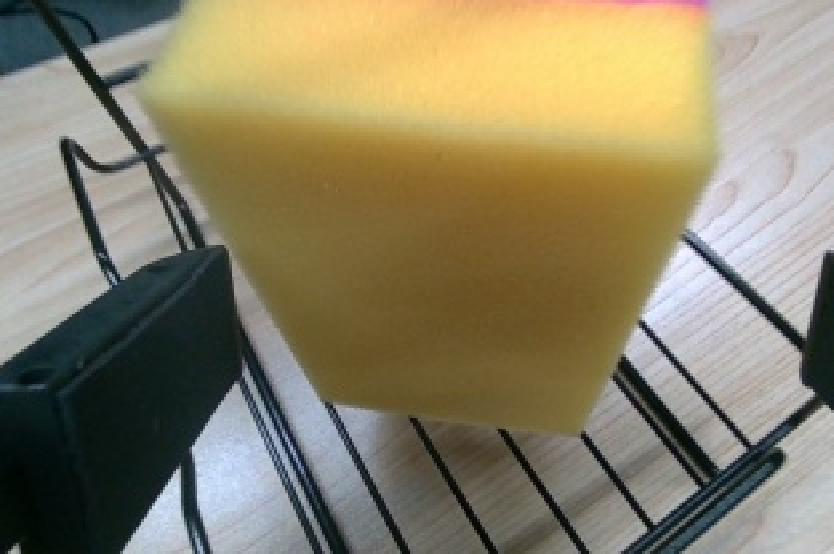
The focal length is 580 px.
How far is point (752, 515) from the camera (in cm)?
17.2
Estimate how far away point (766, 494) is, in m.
0.17
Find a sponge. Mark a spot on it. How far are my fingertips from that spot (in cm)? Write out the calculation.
Where the fingertips would meet: pixel (513, 267), depth ≈ 11.2 cm
Sponge: pixel (440, 193), depth ≈ 7.4 cm
Forward = object depth - fingertip depth = 7.4 - 11.2 = -3.8 cm
Right of the fingertips ≈ -1.3 cm
Down from the fingertips ≈ -1.2 cm
Total distance = √(forward² + right² + down²) = √((-3.8)² + (-1.3)² + (-1.2)²) = 4.2 cm
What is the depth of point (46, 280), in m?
0.22
